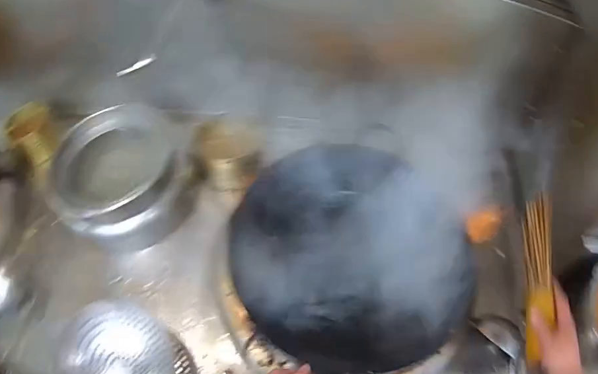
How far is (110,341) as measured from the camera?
0.701m

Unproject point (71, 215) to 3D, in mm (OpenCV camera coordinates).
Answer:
(-550, 50, 874)

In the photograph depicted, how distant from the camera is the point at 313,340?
0.626m

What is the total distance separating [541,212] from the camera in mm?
572

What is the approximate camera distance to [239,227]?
25.57 inches

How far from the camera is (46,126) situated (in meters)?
0.959

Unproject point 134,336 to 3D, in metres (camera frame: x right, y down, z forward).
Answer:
(-0.326, 0.284, 0.711)

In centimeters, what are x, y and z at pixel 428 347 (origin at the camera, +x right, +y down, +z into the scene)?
(21.5, 25.8, 60.5)

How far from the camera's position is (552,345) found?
46.3 centimetres

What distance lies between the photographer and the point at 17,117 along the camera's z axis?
1.004 m

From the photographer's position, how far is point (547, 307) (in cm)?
50.1

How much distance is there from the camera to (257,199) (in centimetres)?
71.0
